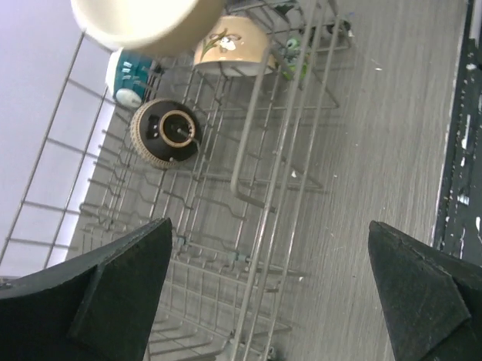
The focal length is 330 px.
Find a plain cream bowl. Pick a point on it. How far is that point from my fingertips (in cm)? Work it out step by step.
Where the fingertips would meet: at (269, 226), depth ≈ 14.9 cm
Plain cream bowl: at (158, 28), depth ≈ 21.6 cm
Ahead = object depth - fingertip depth = 21.6 - 14.9 = 6.7 cm
Right of the fingertips ≈ -7.4 cm
Down from the fingertips ≈ -12.1 cm
Total distance = √(ahead² + right² + down²) = √(6.7² + (-7.4)² + (-12.1)²) = 15.7 cm
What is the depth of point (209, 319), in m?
0.485
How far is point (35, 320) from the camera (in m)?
0.064
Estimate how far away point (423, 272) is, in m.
0.094
